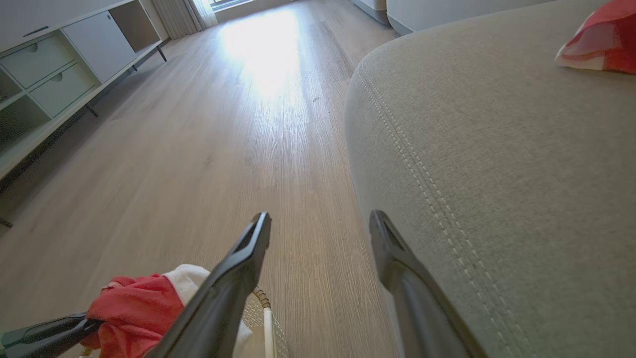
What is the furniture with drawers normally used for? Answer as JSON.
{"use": "storing and displaying household items"}
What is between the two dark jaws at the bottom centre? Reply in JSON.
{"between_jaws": null}
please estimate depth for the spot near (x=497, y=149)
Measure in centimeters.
around 16.6 cm
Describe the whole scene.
This is an indoor room with a light wood-look floor and bright light coming from the far end. A grey upholstered piece of furniture with visible stitching fills the right side, with a red and white cloth on it, and a low cabinet stands along the left. Dark gripper jaws reach in from the bottom, near another red and white cloth at a basket-like container.
